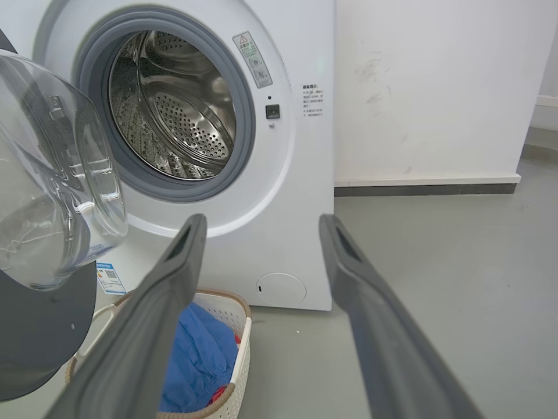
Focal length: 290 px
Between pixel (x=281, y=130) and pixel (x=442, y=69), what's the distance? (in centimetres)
72.7 centimetres

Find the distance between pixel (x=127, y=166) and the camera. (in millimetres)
576 millimetres

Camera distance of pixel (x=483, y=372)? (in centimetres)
56.4 centimetres

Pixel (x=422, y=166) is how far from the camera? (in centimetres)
107.2 centimetres

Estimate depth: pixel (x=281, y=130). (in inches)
18.7 inches

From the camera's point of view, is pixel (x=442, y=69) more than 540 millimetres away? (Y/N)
Y

